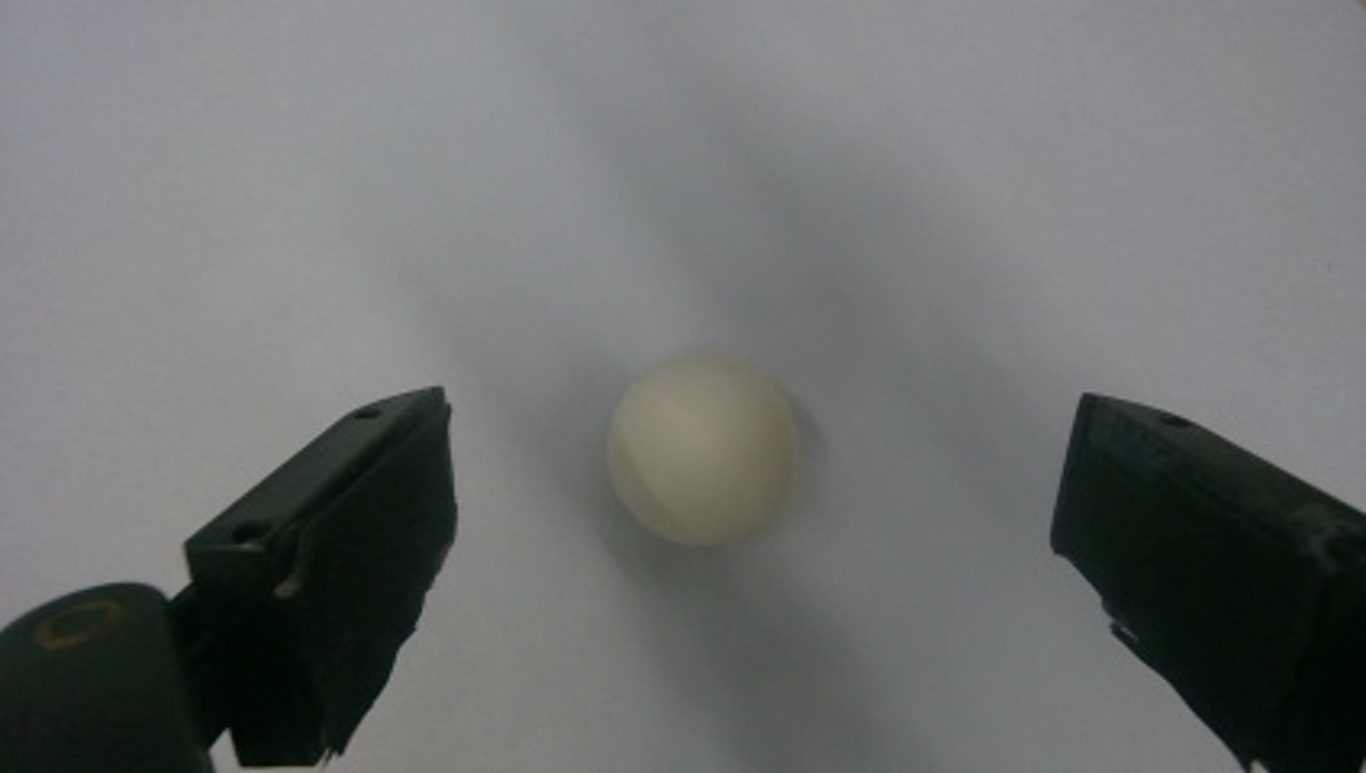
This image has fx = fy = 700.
Width across the small cream ball, please. Measure in cm. Leave out the unit.
3.9
